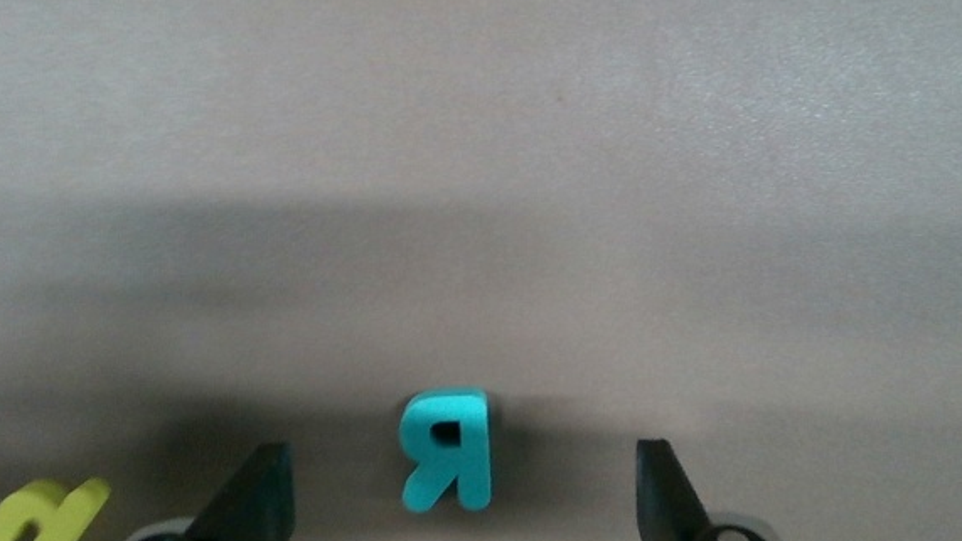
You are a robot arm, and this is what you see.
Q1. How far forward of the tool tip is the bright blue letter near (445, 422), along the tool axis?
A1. ~26 millimetres

